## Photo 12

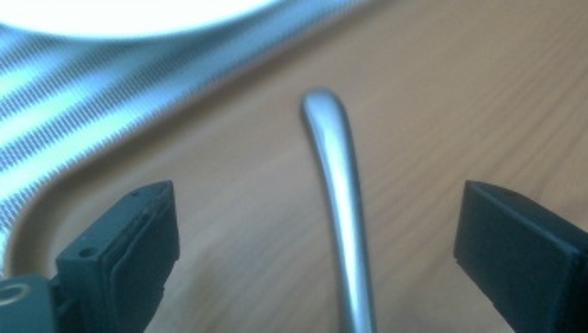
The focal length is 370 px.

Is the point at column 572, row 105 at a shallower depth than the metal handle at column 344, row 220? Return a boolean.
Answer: false
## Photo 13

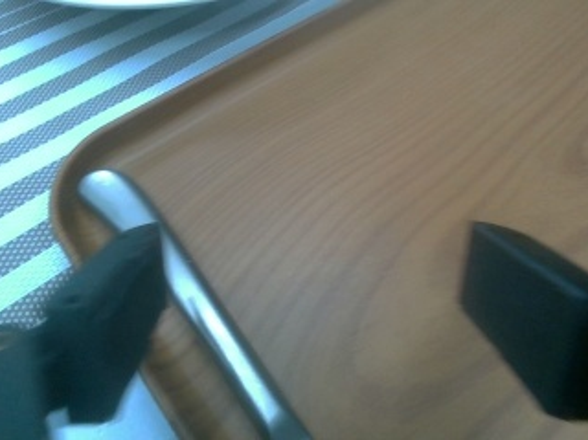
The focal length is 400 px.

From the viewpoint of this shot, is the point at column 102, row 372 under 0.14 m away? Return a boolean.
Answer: true
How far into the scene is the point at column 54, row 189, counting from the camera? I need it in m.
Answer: 0.130
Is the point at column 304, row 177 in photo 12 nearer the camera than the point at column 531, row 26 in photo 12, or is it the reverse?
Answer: point at column 304, row 177 in photo 12
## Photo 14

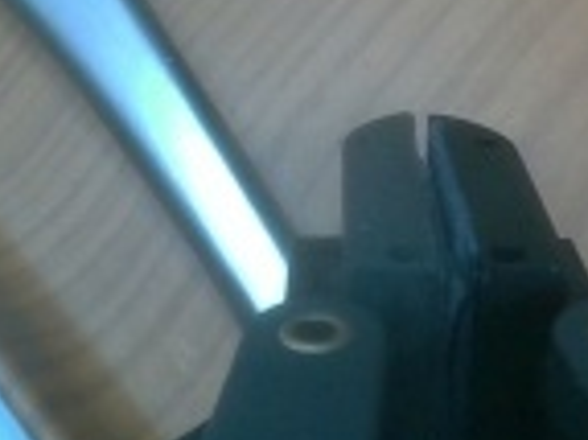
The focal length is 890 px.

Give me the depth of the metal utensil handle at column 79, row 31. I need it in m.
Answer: 0.117
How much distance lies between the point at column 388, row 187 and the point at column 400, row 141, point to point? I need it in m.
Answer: 0.008
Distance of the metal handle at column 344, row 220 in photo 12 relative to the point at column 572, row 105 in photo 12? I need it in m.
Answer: 0.132
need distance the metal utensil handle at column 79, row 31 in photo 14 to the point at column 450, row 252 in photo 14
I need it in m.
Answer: 0.062
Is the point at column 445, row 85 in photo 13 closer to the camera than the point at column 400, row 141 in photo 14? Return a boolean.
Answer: false
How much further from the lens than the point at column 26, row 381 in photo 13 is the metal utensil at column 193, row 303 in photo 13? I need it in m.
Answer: 0.073
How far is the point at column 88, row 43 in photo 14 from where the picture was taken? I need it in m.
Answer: 0.117
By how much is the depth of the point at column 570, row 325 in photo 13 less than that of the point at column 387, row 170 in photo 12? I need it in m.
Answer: 0.089
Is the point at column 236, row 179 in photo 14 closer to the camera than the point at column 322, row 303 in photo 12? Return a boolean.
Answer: true
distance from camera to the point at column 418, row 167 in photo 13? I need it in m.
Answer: 0.156
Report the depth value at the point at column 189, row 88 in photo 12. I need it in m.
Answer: 0.164
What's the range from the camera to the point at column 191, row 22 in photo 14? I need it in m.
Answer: 0.121
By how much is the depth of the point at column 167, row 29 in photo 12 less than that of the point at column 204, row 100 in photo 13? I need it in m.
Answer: 0.028
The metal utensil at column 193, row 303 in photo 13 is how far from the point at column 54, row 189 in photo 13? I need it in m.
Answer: 0.062
